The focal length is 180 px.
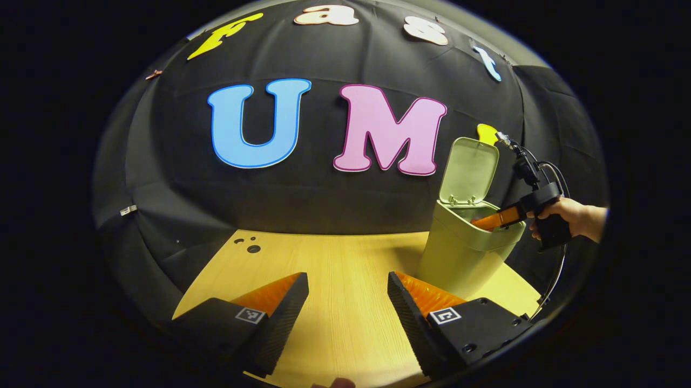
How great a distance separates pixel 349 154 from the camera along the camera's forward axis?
1.609ft

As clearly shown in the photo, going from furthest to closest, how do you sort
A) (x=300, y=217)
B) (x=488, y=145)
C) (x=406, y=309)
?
1. (x=300, y=217)
2. (x=488, y=145)
3. (x=406, y=309)

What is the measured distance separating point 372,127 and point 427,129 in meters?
0.190

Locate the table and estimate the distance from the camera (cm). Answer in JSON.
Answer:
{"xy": [334, 269], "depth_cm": 50.0}

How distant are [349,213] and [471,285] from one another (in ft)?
1.538

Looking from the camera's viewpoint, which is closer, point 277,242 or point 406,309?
point 406,309

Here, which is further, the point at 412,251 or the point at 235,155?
the point at 412,251

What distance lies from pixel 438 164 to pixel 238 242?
2.635ft

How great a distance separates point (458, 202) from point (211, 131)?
75.6 cm

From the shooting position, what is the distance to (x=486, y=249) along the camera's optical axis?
23.9cm

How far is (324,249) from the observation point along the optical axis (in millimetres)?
596

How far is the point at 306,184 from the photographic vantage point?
0.523 meters

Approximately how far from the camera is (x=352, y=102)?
1.354ft

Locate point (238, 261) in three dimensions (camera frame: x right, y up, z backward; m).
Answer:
(-0.356, -0.232, -0.458)

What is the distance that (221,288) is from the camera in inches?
12.82

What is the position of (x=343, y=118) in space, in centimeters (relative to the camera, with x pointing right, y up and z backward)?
(-0.9, 25.7, -43.5)

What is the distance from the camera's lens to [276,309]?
0.256 ft

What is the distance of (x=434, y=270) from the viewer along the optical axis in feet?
1.207
